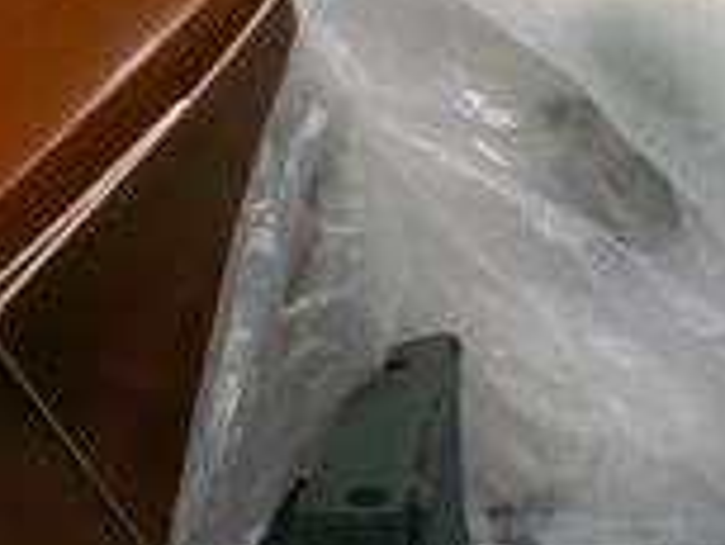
**Question:** The spot at <523, 537> is how far from the camera?
Options: 9.5 centimeters | 5.3 centimeters
**Answer:** 9.5 centimeters

**Question:** Report the depth value at the spot at <552, 419>.
Options: 9.9 centimeters | 4.7 centimeters
**Answer:** 9.9 centimeters

**Question:** Any idea how far the spot at <627, 334> is from the spot at <575, 338>? Measure in centimetres.
**Answer:** 0.5 centimeters

**Question:** Estimate depth: the spot at <575, 338>.
Options: 6.7 centimeters | 4.5 centimeters | 10.1 centimeters | 3.0 centimeters
**Answer:** 10.1 centimeters

**Question:** Quick one: depth of the spot at <698, 443>?
Options: 4.7 centimeters | 9.5 centimeters
**Answer:** 9.5 centimeters

